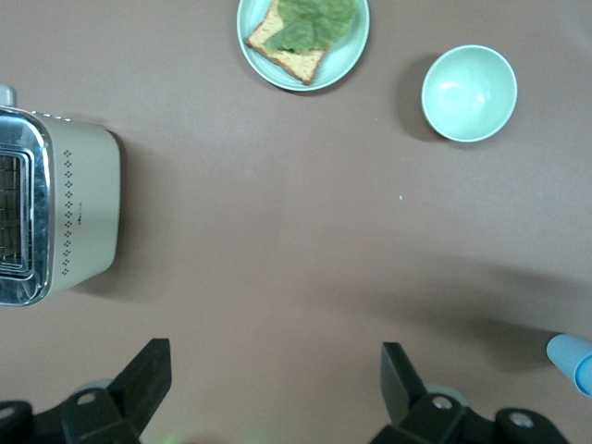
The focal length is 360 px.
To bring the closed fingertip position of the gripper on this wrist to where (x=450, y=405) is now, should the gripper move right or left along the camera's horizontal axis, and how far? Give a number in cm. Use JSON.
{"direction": "right", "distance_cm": 5.4}

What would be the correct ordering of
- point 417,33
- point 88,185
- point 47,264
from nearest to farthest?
point 47,264 < point 88,185 < point 417,33

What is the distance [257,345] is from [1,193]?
1.431 ft

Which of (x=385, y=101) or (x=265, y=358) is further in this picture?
(x=265, y=358)

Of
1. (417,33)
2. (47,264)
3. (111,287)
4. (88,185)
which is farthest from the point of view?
(111,287)

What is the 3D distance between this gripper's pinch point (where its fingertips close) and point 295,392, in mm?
540

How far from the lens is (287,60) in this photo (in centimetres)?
55.0

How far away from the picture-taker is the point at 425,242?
60.0 cm

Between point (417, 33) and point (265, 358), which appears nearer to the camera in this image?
point (417, 33)

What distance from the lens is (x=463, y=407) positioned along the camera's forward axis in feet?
0.339

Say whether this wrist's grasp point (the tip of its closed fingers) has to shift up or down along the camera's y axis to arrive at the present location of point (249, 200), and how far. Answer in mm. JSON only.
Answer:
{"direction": "up", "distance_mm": 105}

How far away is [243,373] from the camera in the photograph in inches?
25.50

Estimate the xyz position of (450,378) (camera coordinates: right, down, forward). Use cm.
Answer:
(26.8, 27.1, 63.1)

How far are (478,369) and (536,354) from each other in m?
0.102

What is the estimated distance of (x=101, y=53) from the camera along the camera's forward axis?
0.579 metres

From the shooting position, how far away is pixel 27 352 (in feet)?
2.165

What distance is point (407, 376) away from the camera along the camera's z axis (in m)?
0.120

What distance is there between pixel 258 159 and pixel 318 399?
0.440m

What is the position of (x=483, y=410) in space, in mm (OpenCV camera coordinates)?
(330, 330, 637)

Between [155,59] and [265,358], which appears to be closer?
[155,59]

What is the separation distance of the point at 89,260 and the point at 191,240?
6.18 inches

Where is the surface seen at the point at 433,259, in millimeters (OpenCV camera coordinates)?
(227, 56, 603)

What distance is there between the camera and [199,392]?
2.156 ft

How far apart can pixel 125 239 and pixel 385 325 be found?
1.564 feet

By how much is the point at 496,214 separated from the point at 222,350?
526 mm

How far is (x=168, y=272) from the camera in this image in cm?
62.7

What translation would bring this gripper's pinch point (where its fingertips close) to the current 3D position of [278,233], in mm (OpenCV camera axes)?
(-24, -49, 445)
